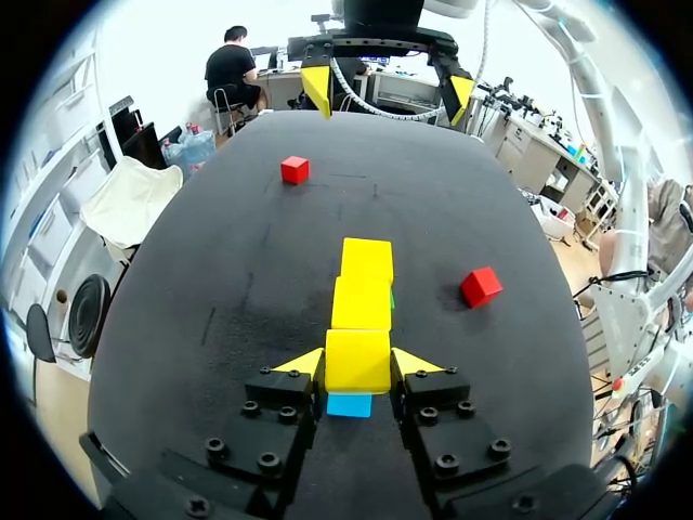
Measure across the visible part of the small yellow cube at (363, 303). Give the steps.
Physical size ≈ 3.0 cm
Edges: (334, 302), (390, 304)
Size in the image = √((390 - 334)² + (304 - 302)²) = 56 px
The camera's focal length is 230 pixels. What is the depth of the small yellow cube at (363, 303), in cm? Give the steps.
Depth = focal length × physical size / size in the image = 230 × 3.0 / 56 = 12.3 cm
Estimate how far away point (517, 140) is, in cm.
132.4
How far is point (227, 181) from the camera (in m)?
0.32
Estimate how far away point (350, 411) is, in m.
0.13
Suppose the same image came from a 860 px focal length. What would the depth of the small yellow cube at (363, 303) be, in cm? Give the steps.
Depth = focal length × physical size / size in the image = 860 × 3.0 / 56 = 46.1 cm
